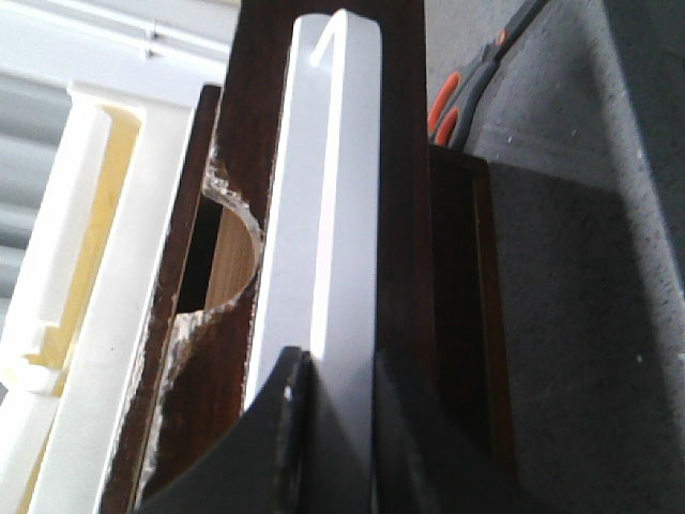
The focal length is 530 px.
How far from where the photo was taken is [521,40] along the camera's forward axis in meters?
0.388

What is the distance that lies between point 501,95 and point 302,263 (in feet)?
1.019

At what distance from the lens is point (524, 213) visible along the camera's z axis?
34.0cm

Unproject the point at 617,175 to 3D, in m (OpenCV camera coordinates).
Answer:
(0.140, -0.031, 0.272)

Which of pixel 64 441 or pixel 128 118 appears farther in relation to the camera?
pixel 128 118

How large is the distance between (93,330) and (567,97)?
0.297m

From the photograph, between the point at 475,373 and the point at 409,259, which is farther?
the point at 475,373

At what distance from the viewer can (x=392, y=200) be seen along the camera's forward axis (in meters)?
0.155

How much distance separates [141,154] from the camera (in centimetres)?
30.9

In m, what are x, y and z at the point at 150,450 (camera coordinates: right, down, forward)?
(-0.046, 0.051, 0.128)

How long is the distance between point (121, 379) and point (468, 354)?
7.55 inches

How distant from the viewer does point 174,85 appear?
0.978 metres

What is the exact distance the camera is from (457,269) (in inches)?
13.47

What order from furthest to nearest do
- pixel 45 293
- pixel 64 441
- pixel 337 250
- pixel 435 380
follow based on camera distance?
pixel 45 293, pixel 64 441, pixel 435 380, pixel 337 250

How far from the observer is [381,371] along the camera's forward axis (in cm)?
10.1

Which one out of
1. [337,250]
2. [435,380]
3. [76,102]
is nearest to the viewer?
[337,250]

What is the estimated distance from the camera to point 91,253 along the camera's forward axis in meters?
0.283

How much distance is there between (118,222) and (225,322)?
6.84 inches

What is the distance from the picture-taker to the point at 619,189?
0.883 ft

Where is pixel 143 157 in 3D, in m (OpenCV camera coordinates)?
(-0.116, -0.045, 0.309)

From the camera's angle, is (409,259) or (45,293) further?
(45,293)

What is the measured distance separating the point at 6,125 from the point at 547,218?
0.871m

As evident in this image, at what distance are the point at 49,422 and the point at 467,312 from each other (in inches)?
9.11
